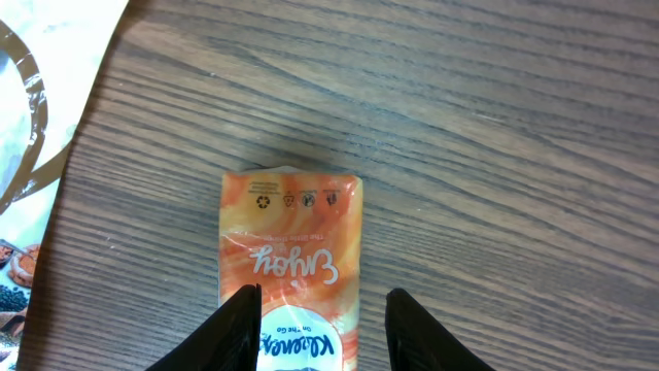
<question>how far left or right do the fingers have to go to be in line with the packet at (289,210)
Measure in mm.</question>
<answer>13mm left</answer>
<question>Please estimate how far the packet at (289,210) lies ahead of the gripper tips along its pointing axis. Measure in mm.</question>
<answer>29mm</answer>
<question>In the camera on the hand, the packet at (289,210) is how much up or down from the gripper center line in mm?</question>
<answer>15mm up</answer>
